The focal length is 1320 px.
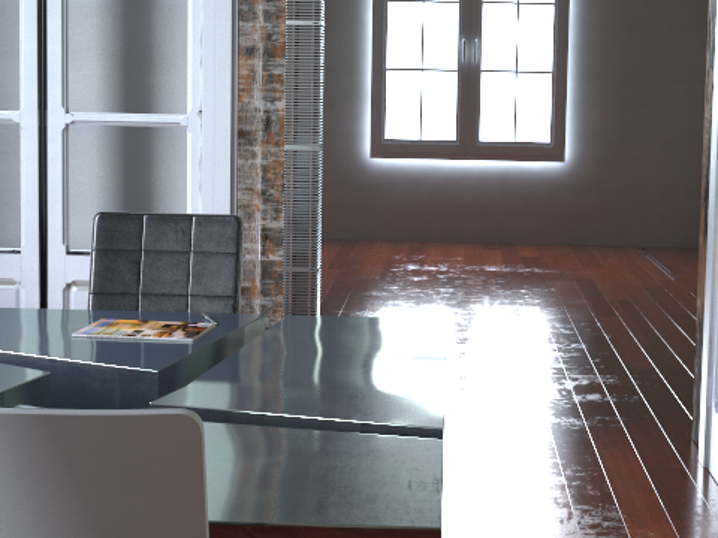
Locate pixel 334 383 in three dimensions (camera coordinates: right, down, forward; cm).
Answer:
(-5, 24, 285)

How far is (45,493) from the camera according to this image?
5.22ft

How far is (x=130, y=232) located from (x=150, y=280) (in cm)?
15

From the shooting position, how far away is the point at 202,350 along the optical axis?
3.21 meters

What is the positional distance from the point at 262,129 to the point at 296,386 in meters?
1.63

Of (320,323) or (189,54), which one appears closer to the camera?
(320,323)

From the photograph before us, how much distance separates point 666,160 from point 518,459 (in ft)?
21.4

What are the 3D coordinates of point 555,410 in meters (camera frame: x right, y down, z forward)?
(0.79, 0.57, 5.34)

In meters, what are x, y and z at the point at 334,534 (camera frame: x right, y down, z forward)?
(-0.04, 0.39, 1.96)

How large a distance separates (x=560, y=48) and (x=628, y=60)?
1.93 feet

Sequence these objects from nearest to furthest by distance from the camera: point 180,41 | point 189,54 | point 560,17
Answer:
point 189,54 < point 180,41 < point 560,17

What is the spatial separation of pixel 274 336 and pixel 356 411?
30.5 inches

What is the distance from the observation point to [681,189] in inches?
421

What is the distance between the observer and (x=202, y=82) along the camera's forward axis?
427 centimetres

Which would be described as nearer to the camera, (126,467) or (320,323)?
(126,467)

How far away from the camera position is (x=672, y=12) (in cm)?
1050

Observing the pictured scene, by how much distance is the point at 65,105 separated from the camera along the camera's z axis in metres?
4.33

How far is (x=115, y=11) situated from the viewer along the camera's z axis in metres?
4.62

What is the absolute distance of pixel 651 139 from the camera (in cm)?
1066

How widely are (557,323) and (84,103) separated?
3408 mm

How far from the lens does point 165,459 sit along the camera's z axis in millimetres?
1572

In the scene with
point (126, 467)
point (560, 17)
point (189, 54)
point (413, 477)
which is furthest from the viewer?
point (560, 17)

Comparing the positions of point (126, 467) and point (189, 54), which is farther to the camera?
point (189, 54)
